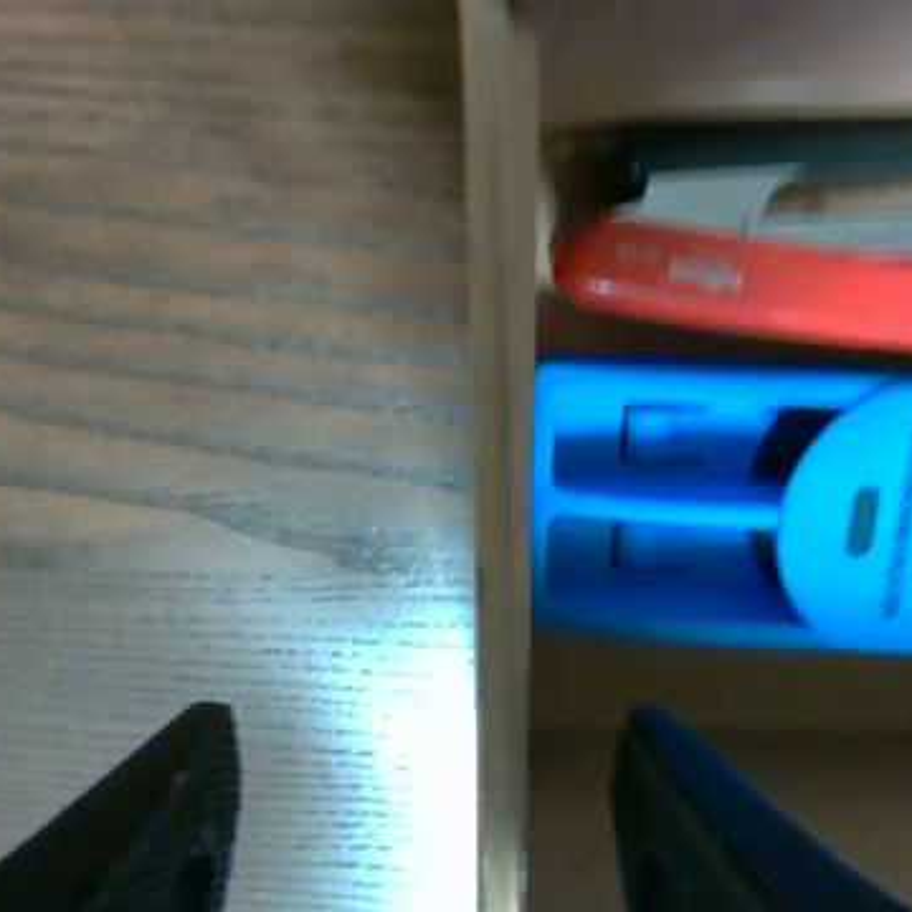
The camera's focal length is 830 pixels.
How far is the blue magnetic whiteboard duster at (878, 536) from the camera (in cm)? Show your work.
Real size ≈ 5.0 cm
Opposite edges: (876, 649), (883, 375)
Apparent size = √((883 - 876)² + (649 - 375)²) = 274 px
Depth = focal length × real size / apparent size = 830 × 5.0 / 274 = 15.1 cm
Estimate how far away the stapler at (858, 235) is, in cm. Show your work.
Real size ≈ 3.9 cm
Opposite edges: (855, 344), (862, 121)
Apparent size = √((862 - 855)² + (344 - 121)²) = 223 px
Depth = focal length × real size / apparent size = 830 × 3.9 / 223 = 14.5 cm
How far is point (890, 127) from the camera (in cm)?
14.2
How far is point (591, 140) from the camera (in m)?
0.15
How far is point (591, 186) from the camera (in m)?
0.15
